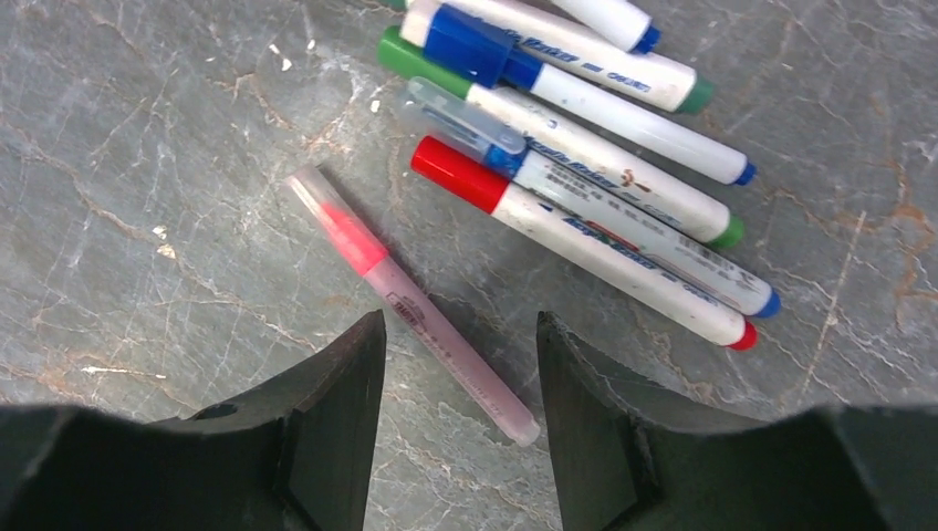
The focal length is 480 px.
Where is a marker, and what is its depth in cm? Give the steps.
Location: (360, 248)
Edges: (295, 173), (531, 442)
Span in the image = √((531 − 295)² + (442 − 173)²) = 358 px
Real span ≈ 12.2 cm
Distance = focal length × real span ÷ span in the image = 480 × 12.2 ÷ 358 = 16.4 cm
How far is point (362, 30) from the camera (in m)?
0.15
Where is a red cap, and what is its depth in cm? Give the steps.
Location: (438, 160)
Edges: (416, 150), (501, 198)
Span in the image = √((501 − 416)² + (198 − 150)²) = 98 px
Real span ≈ 3.0 cm
Distance = focal length × real span ÷ span in the image = 480 × 3.0 ÷ 98 = 14.7 cm
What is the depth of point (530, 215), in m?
0.14
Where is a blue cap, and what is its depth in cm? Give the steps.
Location: (470, 47)
Edges: (429, 28), (536, 78)
Span in the image = √((536 − 429)² + (78 − 28)²) = 118 px
Real span ≈ 3.3 cm
Distance = focal length × real span ÷ span in the image = 480 × 3.3 ÷ 118 = 13.4 cm
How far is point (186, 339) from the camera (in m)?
0.18
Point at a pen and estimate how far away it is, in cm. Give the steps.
Location: (499, 198)
Edges: (417, 149), (755, 343)
Span in the image = √((755 − 417)² + (343 − 149)²) = 390 px
Real span ≈ 12.1 cm
Distance = focal length × real span ÷ span in the image = 480 × 12.1 ÷ 390 = 14.9 cm
